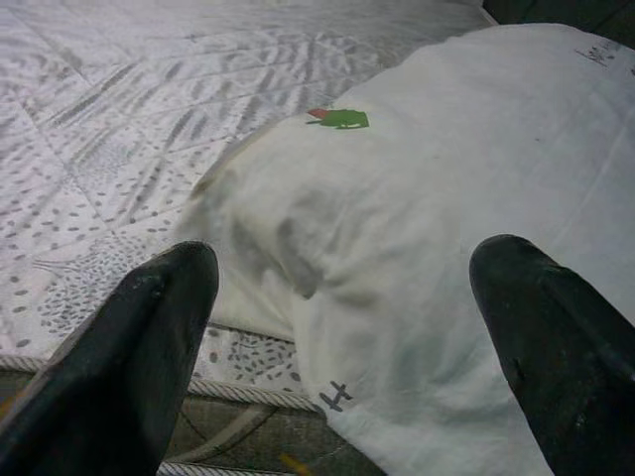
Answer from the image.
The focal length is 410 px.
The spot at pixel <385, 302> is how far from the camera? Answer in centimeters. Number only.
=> 24.0
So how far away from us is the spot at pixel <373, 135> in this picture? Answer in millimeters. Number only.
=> 282
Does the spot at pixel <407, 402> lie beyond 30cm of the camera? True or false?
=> False.
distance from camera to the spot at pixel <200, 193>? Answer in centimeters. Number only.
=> 32.7
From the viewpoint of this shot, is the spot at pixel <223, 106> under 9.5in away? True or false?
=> False.
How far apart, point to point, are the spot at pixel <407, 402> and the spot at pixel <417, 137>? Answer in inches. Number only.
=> 6.7
